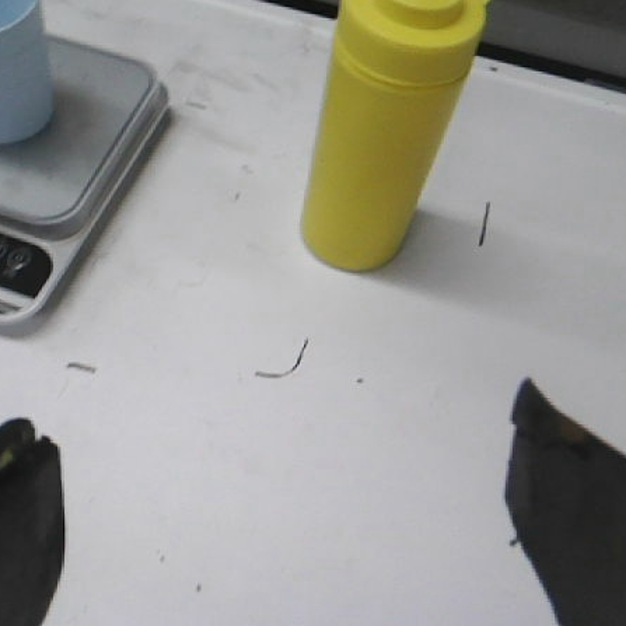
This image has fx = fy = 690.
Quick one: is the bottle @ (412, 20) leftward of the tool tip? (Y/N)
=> N
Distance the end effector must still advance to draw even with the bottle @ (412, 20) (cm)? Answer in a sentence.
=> The along-axis distance from the fingertips to the bottle @ (412, 20) works out to 19.6 cm.
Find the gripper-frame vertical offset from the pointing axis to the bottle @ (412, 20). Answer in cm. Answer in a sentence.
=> The gripper's vertical error to the bottle @ (412, 20), expressed in its own frame, is 6.8 cm up.
